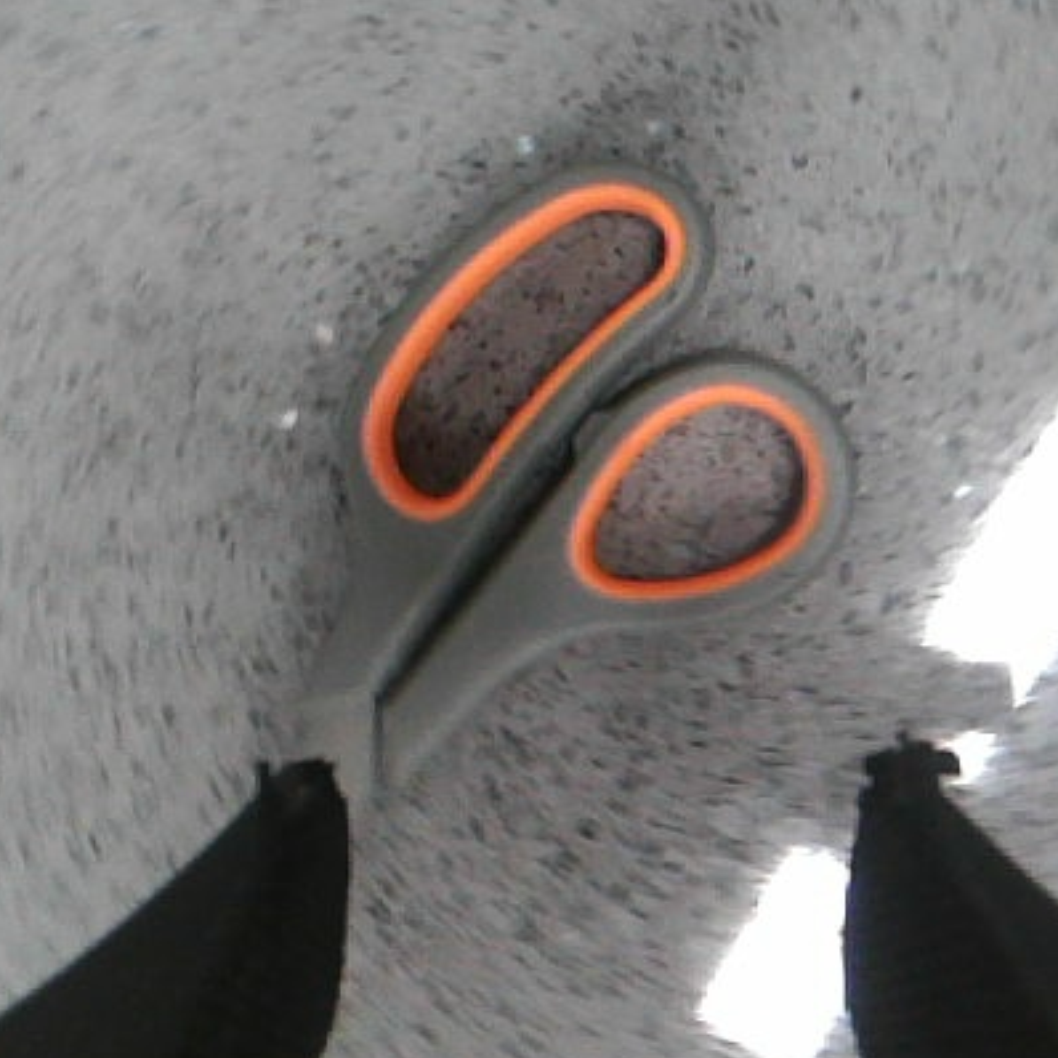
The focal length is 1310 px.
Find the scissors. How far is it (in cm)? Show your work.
Location: (479, 575)
Opposite edges: (423, 281), (597, 627)
Size in pixels = sqrt((597 - 423)**2 + (627 - 281)**2) = 387 px
True size ~ 6.5 cm
Distance = focal length * true size / size in pixels = 1310 * 6.5 / 387 = 22.0 cm
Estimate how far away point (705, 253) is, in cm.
21.1
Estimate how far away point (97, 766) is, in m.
0.234
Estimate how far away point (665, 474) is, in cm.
22.6
